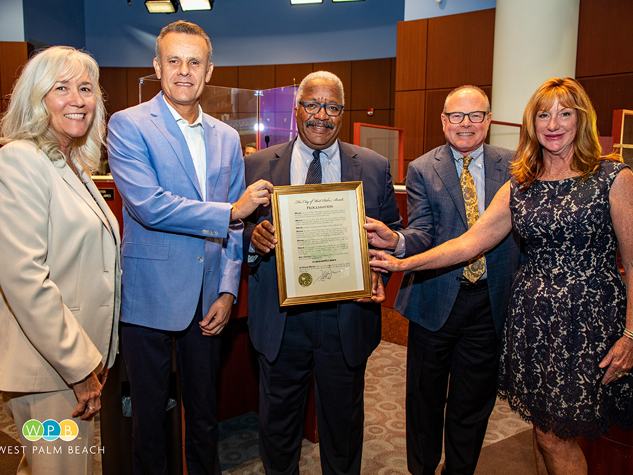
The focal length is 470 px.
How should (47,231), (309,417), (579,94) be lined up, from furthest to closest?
(309,417) → (579,94) → (47,231)

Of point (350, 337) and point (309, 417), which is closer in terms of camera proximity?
point (350, 337)

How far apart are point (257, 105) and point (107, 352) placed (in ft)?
21.1

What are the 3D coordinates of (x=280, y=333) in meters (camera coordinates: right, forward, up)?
(-0.14, 1.87, -0.38)

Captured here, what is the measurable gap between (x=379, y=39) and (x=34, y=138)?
31.9 feet

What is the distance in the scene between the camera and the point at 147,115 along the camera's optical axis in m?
1.77

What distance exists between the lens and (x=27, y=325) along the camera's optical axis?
4.35 feet

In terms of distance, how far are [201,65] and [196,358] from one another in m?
1.15

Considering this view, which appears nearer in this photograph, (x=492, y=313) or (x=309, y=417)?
(x=492, y=313)

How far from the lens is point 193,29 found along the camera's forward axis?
1.82 meters

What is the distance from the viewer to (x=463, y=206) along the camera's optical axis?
2.14 metres

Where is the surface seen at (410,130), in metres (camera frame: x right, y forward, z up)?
(1.75, 8.72, 1.97)

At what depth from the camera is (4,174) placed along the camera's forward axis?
1.32 m

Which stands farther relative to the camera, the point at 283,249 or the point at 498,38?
the point at 498,38

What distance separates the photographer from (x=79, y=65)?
1.54 m

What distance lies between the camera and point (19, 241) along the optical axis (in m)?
1.30

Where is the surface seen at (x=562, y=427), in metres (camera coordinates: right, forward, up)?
(0.88, 1.68, -0.68)

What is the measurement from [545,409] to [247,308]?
1.43 m

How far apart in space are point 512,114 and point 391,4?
16.1 ft

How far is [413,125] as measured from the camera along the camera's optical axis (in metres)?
8.68

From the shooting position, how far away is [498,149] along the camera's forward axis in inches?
90.3

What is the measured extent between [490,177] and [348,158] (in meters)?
0.70

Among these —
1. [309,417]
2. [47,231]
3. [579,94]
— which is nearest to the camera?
[47,231]
